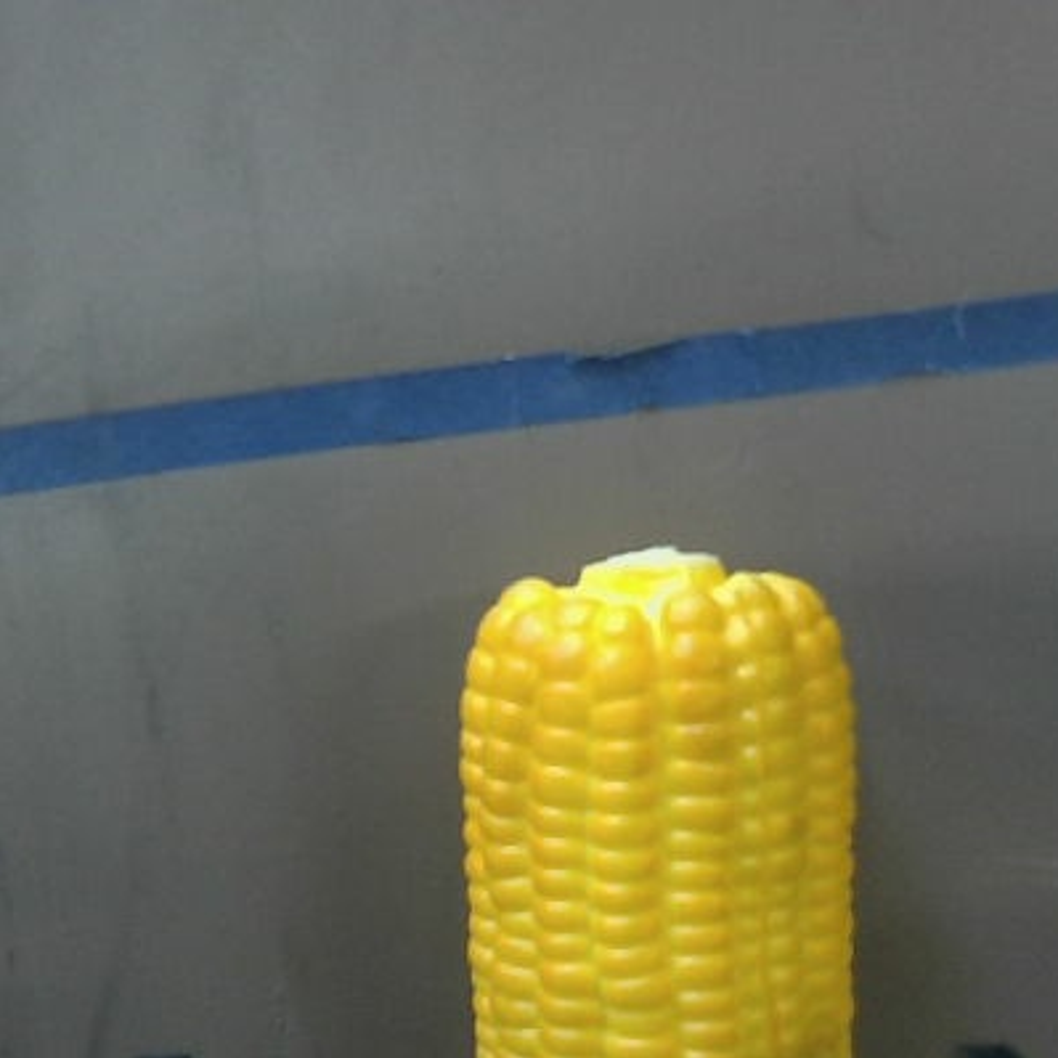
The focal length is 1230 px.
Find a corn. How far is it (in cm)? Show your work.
Pixel: (656, 741)
Opposite edges: (470, 910), (849, 910)
Span in pixels = 849 - 470 = 379 px
True span ≈ 4.9 cm
Depth = focal length × true span / span in pixels = 1230 × 4.9 / 379 = 15.9 cm
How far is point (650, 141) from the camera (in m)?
0.178
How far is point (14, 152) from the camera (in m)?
0.183
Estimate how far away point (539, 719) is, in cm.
14.9
